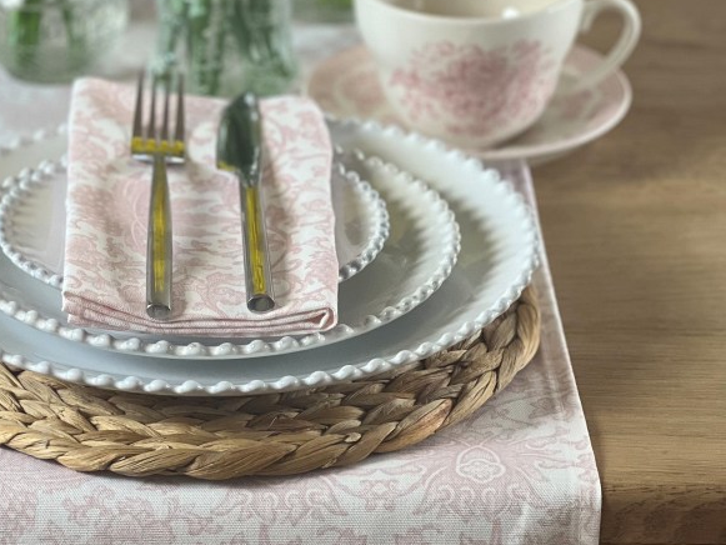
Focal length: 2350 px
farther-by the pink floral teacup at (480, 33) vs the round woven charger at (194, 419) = 0.206 m
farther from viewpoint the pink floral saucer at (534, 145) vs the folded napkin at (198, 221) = the pink floral saucer
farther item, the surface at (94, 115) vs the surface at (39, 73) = the surface at (39, 73)
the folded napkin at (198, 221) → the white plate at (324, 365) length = 0.115 m
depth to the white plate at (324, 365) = 1.091 m
